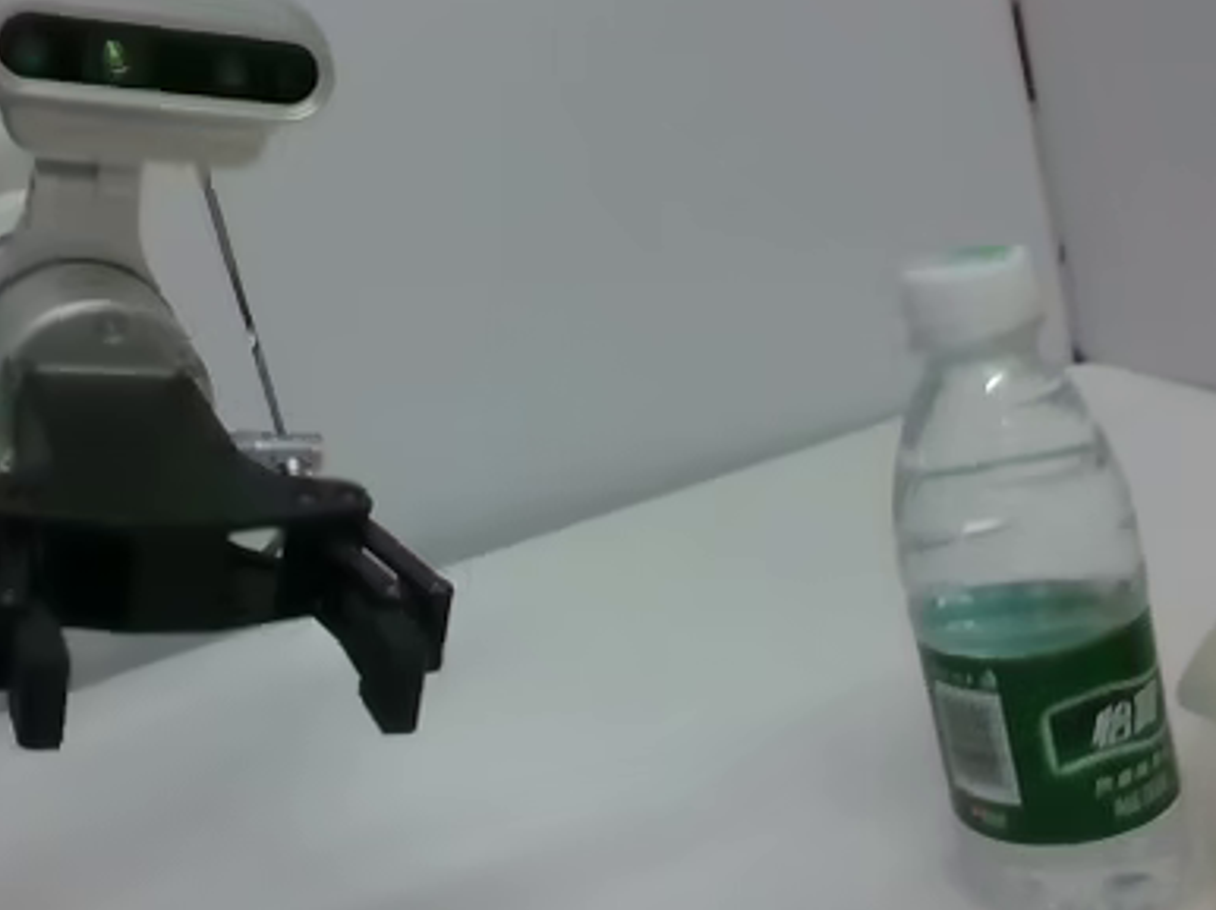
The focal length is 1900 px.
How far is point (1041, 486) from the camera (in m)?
0.472
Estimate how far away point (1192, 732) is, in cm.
58.9
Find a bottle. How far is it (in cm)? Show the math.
Position in the image: (1019, 549)
Edges: (913, 615), (1141, 569)
Span in pixels = sqrt((1141 - 913)^2 + (615 - 569)^2) = 233 px
Actual span ≈ 5.7 cm
Distance = focal length * actual span / span in pixels = 1900 * 5.7 / 233 = 46.5 cm
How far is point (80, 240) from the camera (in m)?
0.509
